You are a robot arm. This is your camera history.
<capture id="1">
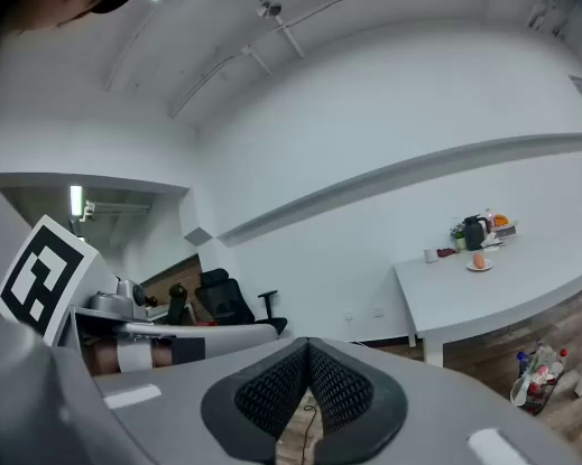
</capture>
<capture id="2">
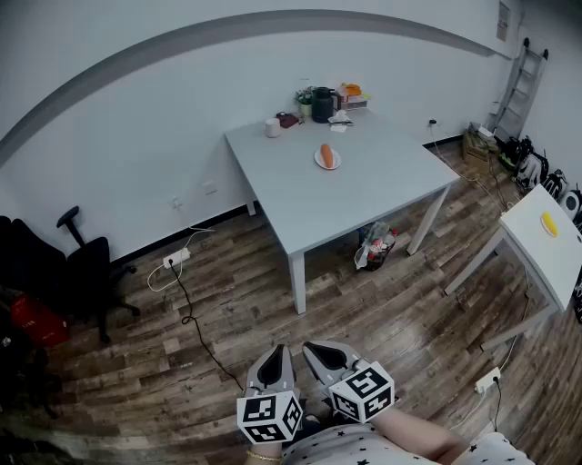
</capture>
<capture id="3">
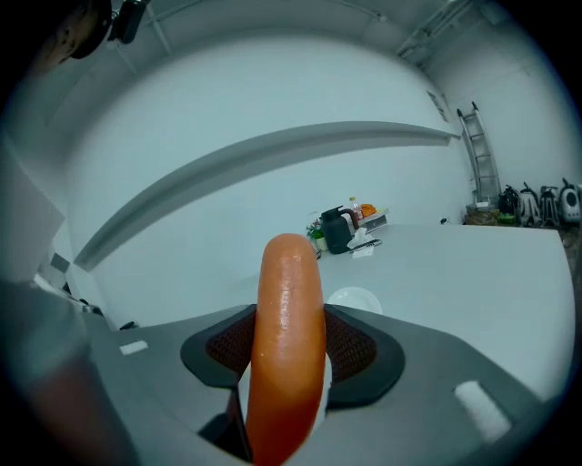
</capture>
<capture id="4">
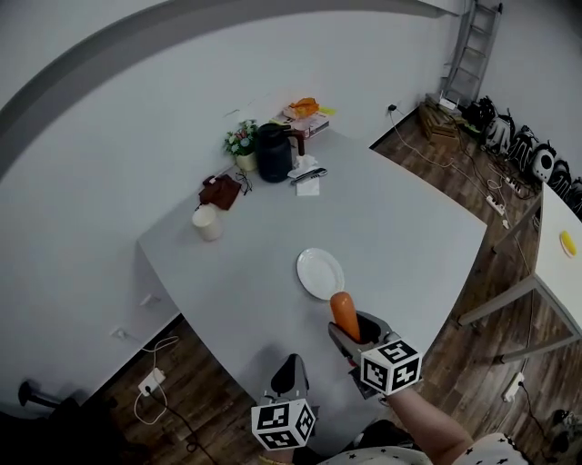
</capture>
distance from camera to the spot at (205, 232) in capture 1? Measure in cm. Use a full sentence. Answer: Along the camera's viewing axis, the spot at (205, 232) in capture 1 is 178 cm out.
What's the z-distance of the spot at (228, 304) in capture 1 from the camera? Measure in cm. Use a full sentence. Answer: From where the picture was taken, the spot at (228, 304) in capture 1 is about 162 cm away.
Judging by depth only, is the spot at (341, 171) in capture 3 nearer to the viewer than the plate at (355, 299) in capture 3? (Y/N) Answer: N
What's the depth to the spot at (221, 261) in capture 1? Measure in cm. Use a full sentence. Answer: The spot at (221, 261) in capture 1 has a depth from the camera of 181 cm.
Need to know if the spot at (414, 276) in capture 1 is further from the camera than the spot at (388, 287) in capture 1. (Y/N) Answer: N
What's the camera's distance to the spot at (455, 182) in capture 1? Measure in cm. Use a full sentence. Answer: The spot at (455, 182) in capture 1 lies at roughly 92 cm from the camera.
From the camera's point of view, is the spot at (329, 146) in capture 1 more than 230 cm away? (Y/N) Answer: N
